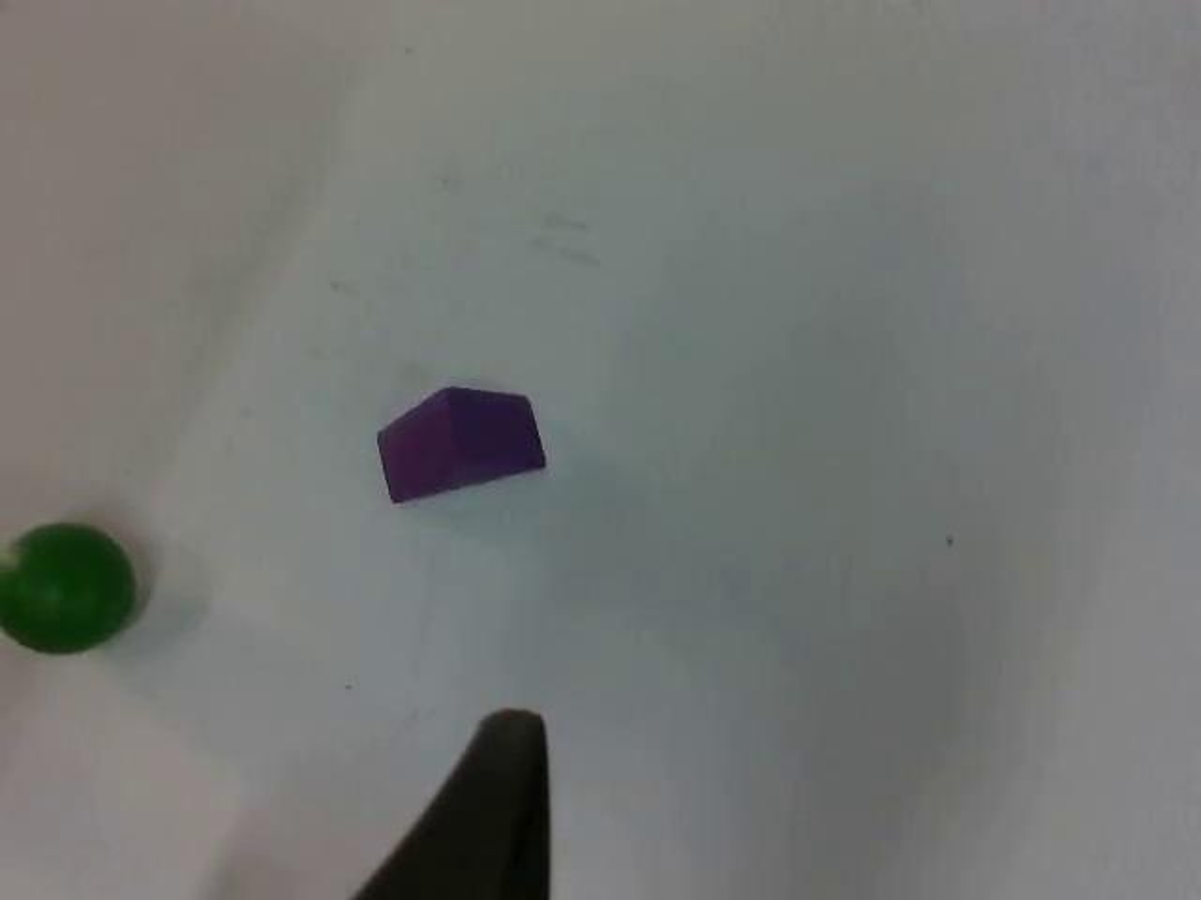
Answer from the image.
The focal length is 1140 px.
### In the picture, if the purple block seen at 464,435 slid a little to the right, would the sideways gap between the purple block seen at 464,435 and the green ball widen?
Options: no | yes
yes

### The gripper is over the green ball and must go to the purple block seen at 464,435. Which way across the image should it move, right or left?
Options: right | left
right

